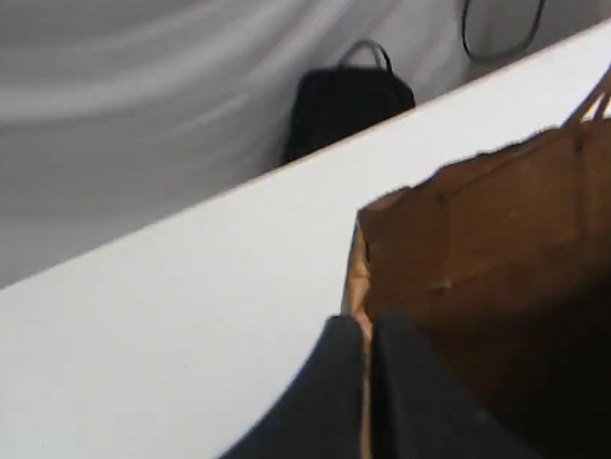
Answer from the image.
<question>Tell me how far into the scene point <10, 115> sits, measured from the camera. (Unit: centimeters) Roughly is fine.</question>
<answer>108</answer>
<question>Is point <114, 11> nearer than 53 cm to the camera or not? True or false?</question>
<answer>False</answer>
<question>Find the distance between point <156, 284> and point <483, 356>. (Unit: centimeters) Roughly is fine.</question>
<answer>34</answer>
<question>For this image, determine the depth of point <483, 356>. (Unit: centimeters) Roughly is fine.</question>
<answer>36</answer>
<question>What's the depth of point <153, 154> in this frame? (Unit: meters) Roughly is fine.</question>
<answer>1.27</answer>
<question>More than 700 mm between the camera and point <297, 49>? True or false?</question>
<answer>True</answer>
